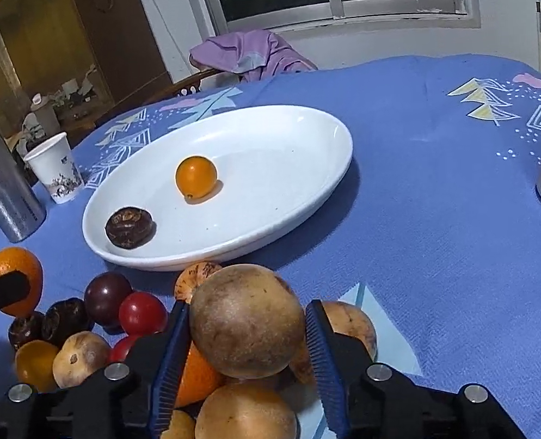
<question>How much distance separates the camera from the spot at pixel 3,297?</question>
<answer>145 mm</answer>
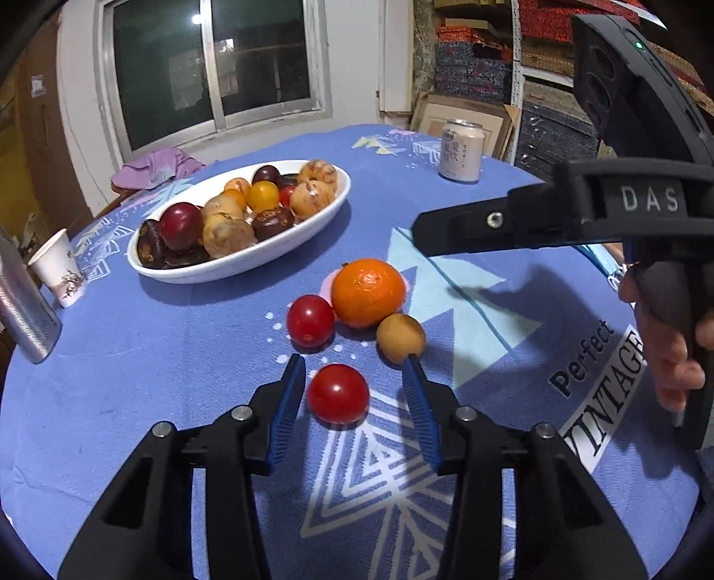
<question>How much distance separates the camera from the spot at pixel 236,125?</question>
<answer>1140 mm</answer>
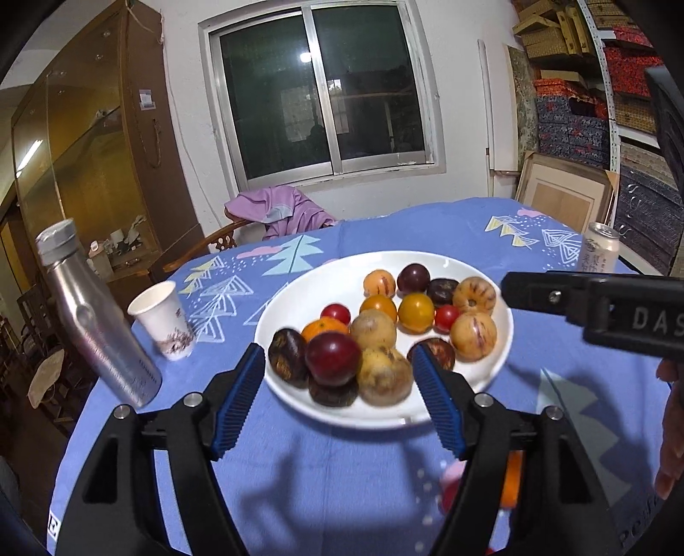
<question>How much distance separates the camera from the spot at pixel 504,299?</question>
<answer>116 mm</answer>
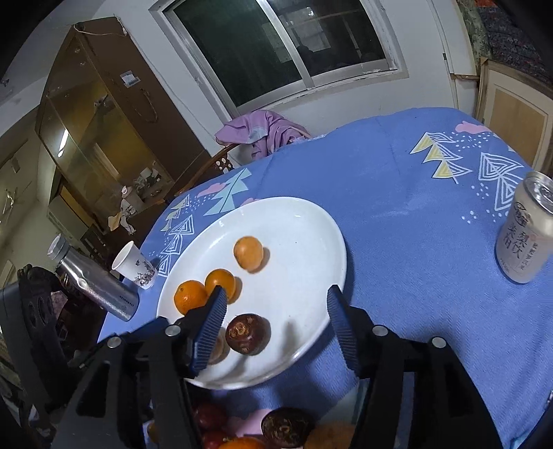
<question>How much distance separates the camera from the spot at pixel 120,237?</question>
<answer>1311 mm</answer>
